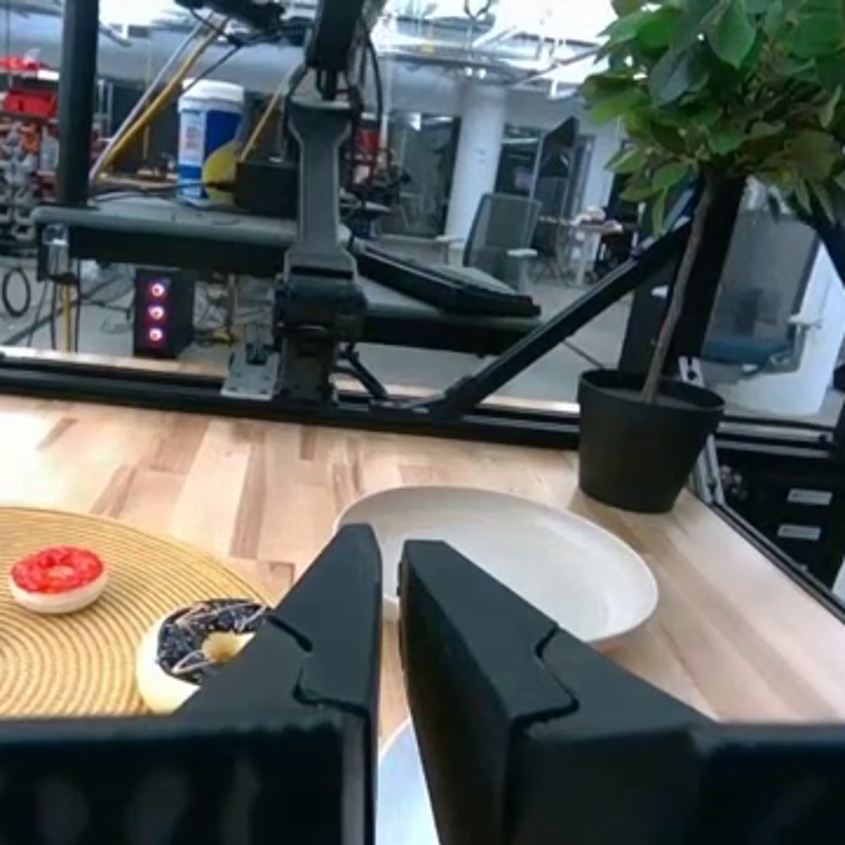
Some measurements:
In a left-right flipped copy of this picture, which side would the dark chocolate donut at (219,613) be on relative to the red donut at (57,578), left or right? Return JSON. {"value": "left"}
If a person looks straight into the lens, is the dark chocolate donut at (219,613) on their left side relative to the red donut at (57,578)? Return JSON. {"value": "yes"}
